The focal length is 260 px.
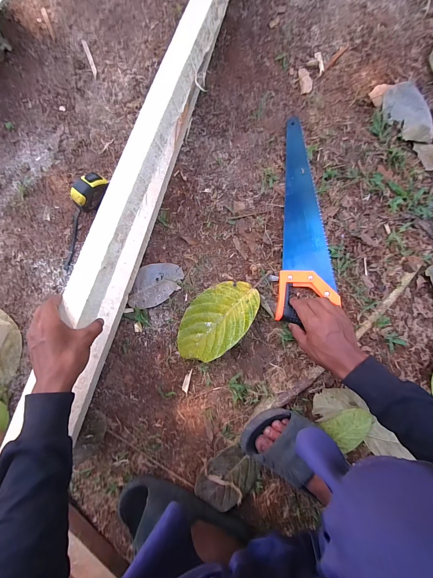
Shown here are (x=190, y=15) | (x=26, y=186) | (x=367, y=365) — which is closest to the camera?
(x=367, y=365)

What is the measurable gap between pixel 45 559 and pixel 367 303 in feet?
2.017

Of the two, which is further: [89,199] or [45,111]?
[45,111]

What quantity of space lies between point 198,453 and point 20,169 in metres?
0.714

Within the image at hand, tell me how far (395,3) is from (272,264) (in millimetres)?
657

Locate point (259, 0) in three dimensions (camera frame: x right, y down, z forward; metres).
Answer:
(0.095, -0.643, 0.603)

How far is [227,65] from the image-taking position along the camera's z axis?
1.942ft

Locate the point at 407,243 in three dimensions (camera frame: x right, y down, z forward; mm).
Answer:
(395, -94, 558)

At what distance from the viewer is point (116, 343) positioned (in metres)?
0.534

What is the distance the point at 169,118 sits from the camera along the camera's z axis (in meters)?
0.459

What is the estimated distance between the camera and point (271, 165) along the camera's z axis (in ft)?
1.869

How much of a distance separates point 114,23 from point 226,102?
0.321 meters

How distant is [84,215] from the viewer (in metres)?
0.543

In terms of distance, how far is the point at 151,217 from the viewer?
20.58 inches

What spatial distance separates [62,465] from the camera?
315 millimetres

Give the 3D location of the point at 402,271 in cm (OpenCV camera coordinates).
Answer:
(38.4, -3.6, 55.3)

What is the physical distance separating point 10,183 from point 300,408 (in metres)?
0.782

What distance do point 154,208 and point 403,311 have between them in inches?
21.63

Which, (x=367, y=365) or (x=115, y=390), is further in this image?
(x=115, y=390)

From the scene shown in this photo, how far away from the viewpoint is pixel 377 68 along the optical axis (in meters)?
0.592

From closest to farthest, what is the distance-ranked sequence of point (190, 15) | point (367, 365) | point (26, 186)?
point (367, 365) → point (190, 15) → point (26, 186)

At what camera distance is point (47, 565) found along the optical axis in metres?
0.266

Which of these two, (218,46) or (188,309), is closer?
(188,309)
